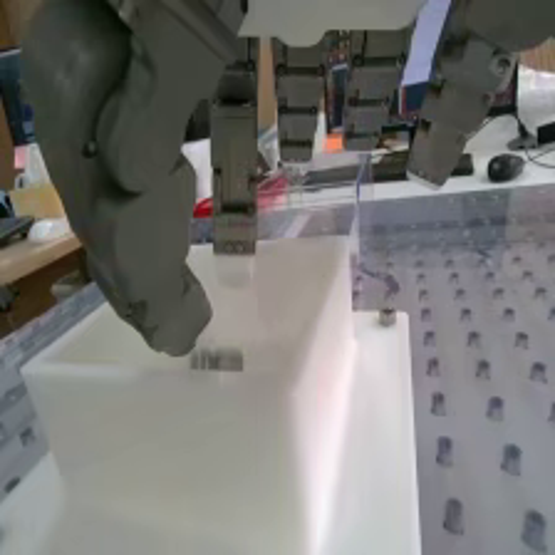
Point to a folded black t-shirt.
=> can't see any folded black t-shirt
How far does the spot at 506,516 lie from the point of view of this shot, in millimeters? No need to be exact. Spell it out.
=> one hundred twenty-one millimetres
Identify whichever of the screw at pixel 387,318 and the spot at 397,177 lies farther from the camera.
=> the spot at 397,177
